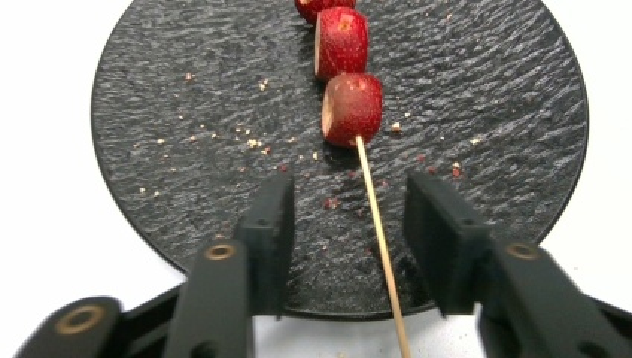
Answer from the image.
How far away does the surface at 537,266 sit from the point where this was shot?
6.2cm.

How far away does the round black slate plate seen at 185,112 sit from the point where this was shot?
14.0cm.

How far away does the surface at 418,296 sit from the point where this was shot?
10.5cm.

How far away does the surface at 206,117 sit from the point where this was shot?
14.1cm.

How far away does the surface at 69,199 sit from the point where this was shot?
14.1cm.

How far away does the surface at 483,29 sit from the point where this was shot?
16.0cm.

